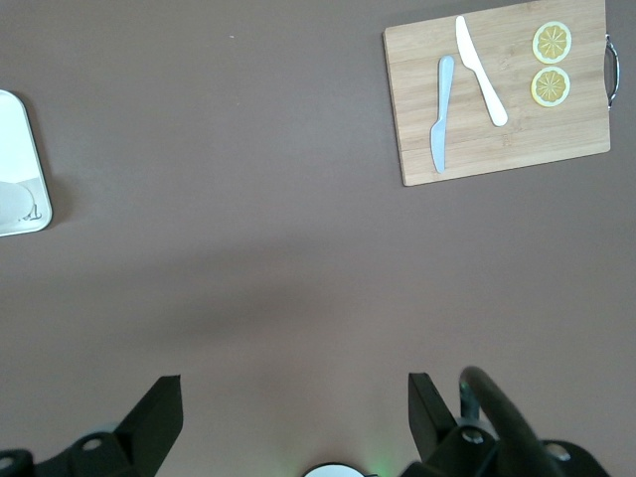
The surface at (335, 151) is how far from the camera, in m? 0.608 metres.
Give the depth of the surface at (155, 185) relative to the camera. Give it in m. 0.614 metres.
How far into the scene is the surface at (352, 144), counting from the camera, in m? 0.607 metres.
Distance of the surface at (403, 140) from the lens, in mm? 598 millimetres.
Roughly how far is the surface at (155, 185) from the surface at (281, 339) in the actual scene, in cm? 32.8 centimetres.
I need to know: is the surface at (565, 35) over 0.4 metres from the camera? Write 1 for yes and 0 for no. 1
